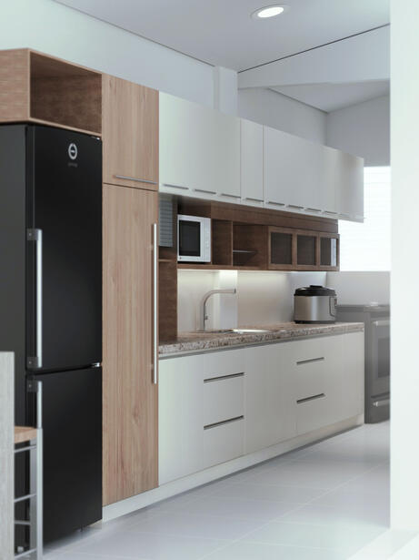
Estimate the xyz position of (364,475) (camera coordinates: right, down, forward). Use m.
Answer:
(0.92, 1.15, 5.27)

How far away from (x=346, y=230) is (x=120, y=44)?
3530mm

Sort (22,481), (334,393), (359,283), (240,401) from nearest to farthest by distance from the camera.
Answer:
(22,481) → (240,401) → (334,393) → (359,283)

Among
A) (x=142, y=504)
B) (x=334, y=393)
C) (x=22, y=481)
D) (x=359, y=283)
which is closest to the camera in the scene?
(x=22, y=481)

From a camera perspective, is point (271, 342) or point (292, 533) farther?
point (271, 342)

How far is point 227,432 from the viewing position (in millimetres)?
5141

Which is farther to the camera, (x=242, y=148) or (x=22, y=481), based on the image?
(x=242, y=148)

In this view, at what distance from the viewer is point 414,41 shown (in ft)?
13.4

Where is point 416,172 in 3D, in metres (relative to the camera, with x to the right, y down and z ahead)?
(0.95, -0.49, 4.10)

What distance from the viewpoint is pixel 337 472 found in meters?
5.39

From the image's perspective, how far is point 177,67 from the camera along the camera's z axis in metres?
5.88

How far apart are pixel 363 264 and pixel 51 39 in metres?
4.23

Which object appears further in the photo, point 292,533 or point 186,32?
point 186,32

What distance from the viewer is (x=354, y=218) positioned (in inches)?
291

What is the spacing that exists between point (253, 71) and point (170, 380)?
2.91 metres

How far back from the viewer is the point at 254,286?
6855mm

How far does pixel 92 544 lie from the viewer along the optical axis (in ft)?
12.8

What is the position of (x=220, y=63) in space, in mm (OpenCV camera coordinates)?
(77, -1528, 6316)

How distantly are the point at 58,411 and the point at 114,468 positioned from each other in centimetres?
55

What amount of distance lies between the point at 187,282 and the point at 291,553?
2.42 metres

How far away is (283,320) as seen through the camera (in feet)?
24.1

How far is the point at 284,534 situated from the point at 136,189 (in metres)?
1.77

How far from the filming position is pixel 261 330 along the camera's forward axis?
6.11 metres
